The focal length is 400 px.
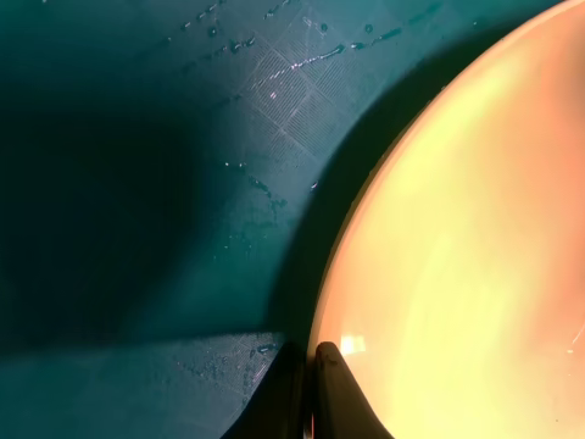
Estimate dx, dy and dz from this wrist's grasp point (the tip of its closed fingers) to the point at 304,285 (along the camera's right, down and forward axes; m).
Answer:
(0.000, -0.017, 0.010)

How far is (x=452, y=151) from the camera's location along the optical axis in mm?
102

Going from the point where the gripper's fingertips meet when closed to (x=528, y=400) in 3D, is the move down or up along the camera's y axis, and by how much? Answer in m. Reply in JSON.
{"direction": "down", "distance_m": 0.028}

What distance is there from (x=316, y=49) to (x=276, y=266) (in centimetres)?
5.3

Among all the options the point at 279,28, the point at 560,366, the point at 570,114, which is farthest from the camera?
the point at 560,366

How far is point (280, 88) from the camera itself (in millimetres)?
92

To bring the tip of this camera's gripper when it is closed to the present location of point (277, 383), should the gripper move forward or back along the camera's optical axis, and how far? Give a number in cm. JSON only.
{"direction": "back", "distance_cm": 2.4}

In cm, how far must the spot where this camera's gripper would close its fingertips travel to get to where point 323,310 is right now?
1.5

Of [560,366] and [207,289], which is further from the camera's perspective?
[560,366]

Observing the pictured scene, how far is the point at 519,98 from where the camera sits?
4.04 inches

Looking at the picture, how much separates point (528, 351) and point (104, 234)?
5.18 inches

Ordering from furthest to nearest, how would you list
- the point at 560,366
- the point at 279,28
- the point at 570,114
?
the point at 560,366 > the point at 570,114 > the point at 279,28

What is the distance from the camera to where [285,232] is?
3.95 inches

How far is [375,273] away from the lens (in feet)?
0.347

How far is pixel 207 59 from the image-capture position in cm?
8.7

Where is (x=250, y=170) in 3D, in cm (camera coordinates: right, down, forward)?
(-1.0, -1.2, 9.5)

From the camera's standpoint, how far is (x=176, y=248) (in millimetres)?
96

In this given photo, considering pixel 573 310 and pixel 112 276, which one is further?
pixel 573 310

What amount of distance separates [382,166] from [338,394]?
0.056 metres

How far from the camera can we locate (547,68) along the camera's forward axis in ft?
0.336

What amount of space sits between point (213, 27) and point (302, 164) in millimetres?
36

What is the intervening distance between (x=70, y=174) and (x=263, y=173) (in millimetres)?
42

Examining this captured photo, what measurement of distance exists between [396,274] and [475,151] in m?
0.039

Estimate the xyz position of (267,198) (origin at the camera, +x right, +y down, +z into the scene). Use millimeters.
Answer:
(-6, -5, 98)

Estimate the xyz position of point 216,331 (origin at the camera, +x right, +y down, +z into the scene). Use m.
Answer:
(-0.020, 0.029, 0.103)

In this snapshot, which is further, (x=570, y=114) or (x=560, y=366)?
(x=560, y=366)

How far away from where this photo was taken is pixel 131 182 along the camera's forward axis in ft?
0.296
